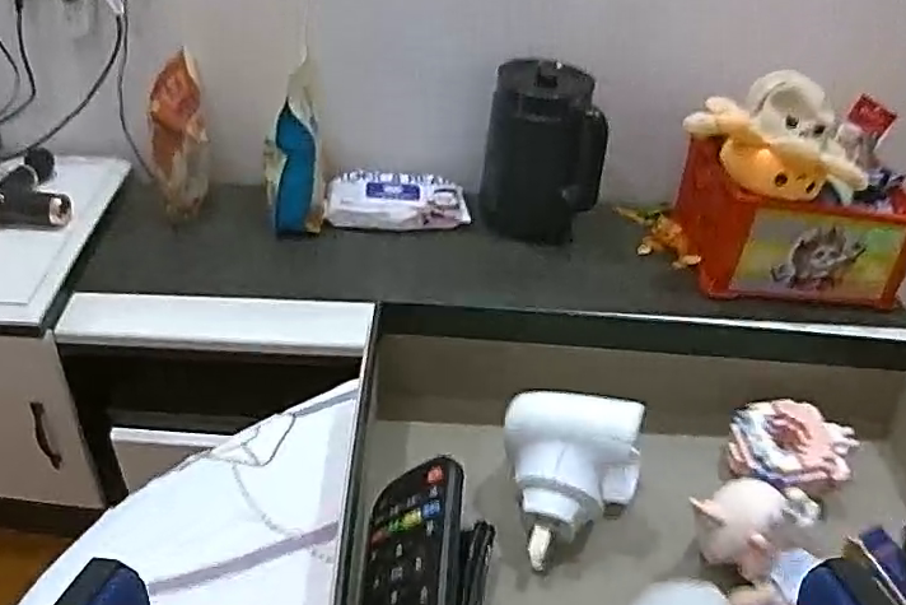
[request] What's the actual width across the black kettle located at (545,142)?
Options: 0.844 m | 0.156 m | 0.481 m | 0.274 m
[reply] 0.156 m
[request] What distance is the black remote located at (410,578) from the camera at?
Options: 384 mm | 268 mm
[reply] 268 mm
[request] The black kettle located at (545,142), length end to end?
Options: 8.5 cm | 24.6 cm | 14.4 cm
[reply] 24.6 cm
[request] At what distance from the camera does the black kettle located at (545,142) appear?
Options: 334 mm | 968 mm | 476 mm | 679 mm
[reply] 968 mm
